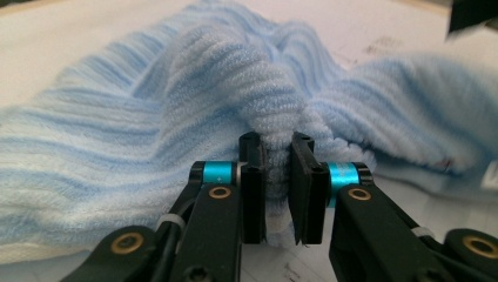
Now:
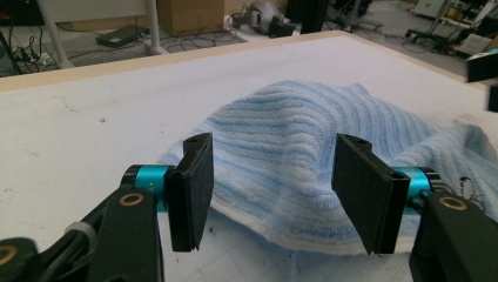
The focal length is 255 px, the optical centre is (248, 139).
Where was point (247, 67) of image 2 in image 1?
[93, 16]
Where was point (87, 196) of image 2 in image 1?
out of view
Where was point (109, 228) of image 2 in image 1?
on the gripper
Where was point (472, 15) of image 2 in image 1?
out of view
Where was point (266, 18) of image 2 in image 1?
out of view
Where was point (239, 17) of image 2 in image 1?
out of view
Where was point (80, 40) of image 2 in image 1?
out of view
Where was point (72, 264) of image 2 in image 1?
on the gripper
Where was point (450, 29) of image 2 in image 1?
out of view
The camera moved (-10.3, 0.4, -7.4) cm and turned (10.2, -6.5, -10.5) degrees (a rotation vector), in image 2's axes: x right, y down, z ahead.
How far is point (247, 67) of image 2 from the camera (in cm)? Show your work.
Match in image 1: (93, 16)
Lens distortion: small
Corrected for the turn = (93, 16) rotated by (-10.2, 6.5, 10.5) degrees = (157, 53)
Shift in x = 157 - 247 = -90 px
Pixels from centre = 157 - 248 = -91 px
Depth = (focal length * move right - pixels from centre * move ahead) / shift = (255 * (-10.3) - (-91) * (-7.4)) / (-90) = (-2626.5 - 673.4) / (-90) = -3299.9 / (-90) = 36.7 cm
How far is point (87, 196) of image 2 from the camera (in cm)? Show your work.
Match in image 1: out of view, so can't triangulate
Depth ~ 17.2 cm
